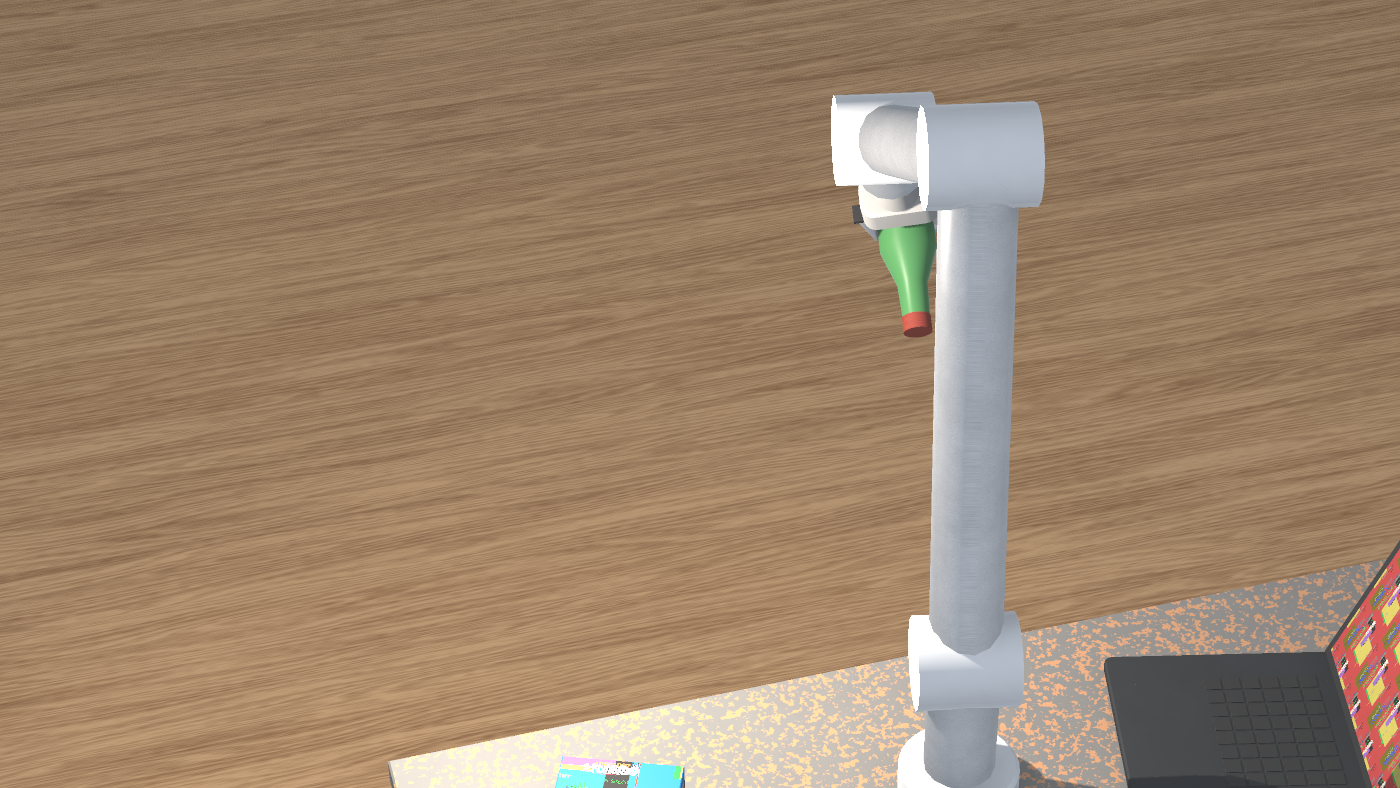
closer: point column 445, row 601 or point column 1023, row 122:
Point column 1023, row 122.
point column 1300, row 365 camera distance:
4.4 metres.
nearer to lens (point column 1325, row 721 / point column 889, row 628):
Point column 1325, row 721.
